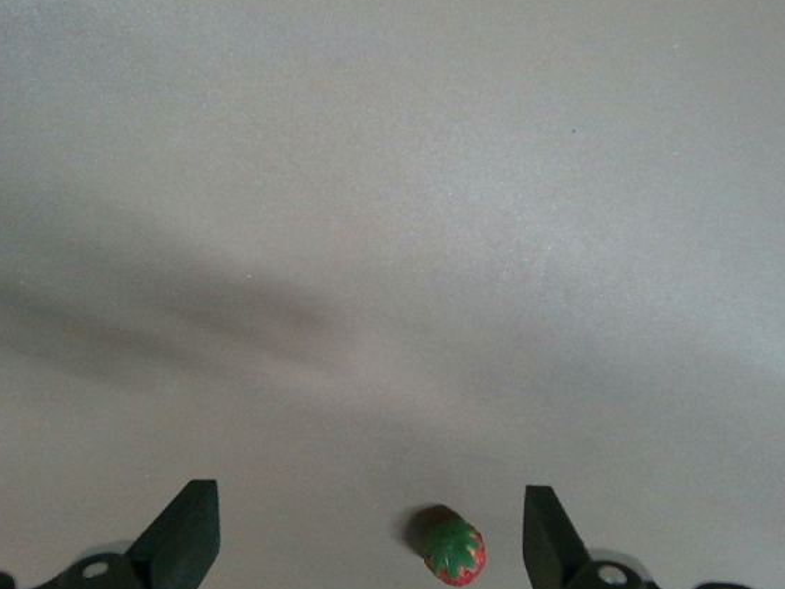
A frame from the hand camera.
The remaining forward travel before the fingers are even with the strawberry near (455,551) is 86 millimeters.
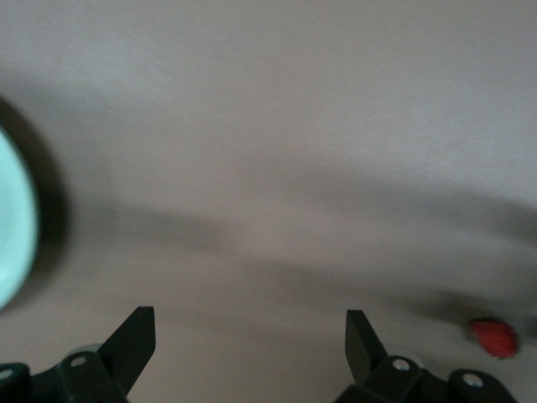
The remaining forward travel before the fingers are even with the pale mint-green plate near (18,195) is 68 millimeters.
